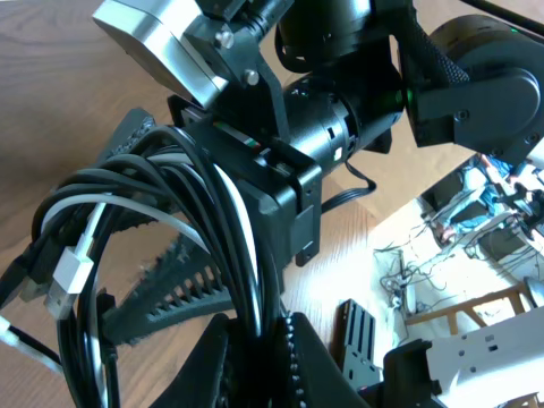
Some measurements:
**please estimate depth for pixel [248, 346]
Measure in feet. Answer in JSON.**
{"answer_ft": 0.3}

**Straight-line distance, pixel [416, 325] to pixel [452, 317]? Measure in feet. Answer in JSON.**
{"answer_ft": 0.8}

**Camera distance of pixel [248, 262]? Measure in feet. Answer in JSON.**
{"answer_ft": 0.3}

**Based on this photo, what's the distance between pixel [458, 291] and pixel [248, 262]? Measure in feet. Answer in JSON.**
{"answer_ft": 11.8}

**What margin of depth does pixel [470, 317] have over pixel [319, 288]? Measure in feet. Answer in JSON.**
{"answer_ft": 5.1}

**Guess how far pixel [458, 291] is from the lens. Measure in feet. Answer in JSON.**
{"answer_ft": 10.5}

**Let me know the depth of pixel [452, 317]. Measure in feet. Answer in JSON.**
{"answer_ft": 7.4}

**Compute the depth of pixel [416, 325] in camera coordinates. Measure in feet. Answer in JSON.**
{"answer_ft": 7.9}

